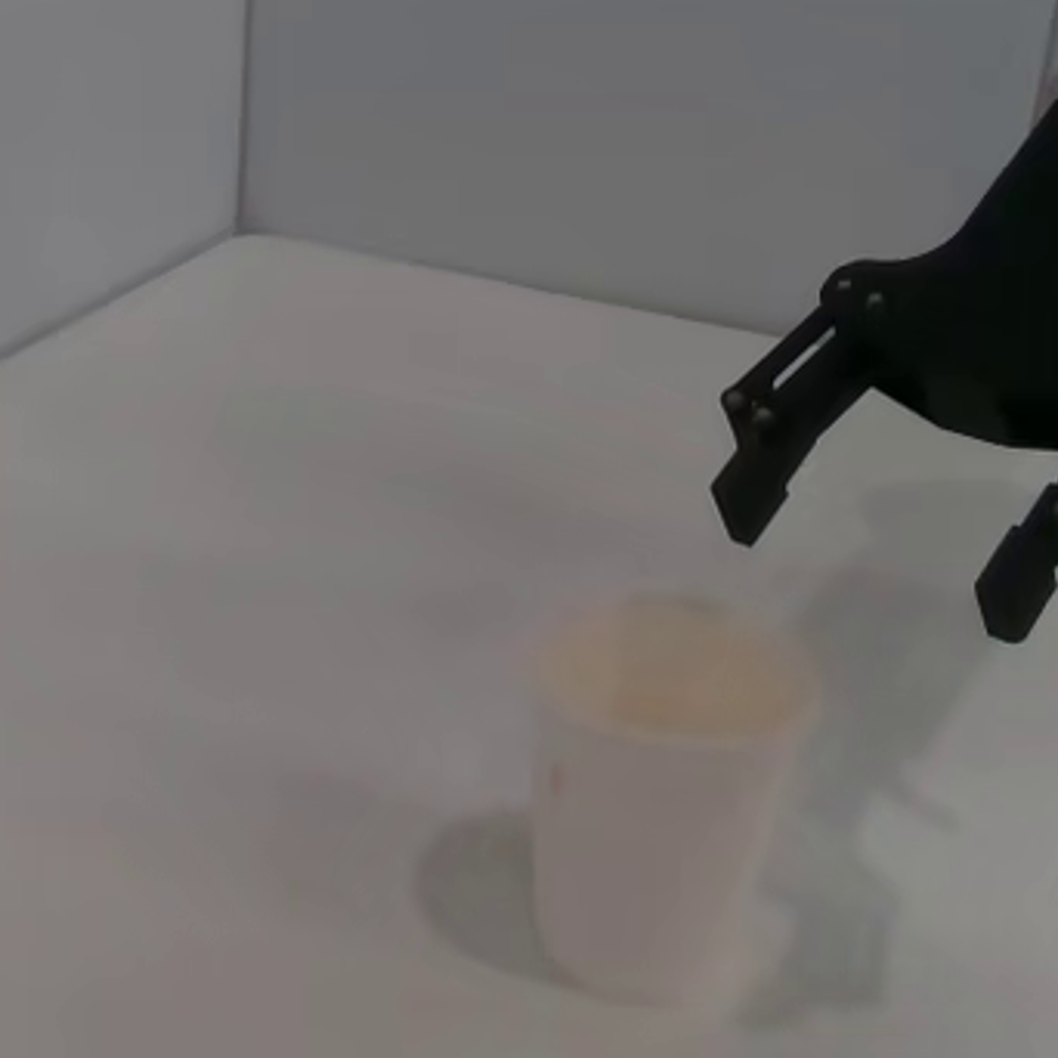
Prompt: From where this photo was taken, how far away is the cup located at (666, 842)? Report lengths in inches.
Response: 17.4in.

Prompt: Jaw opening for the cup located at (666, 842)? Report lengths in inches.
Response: 2.3in.

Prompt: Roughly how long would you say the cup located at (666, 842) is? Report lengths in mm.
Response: 98mm.

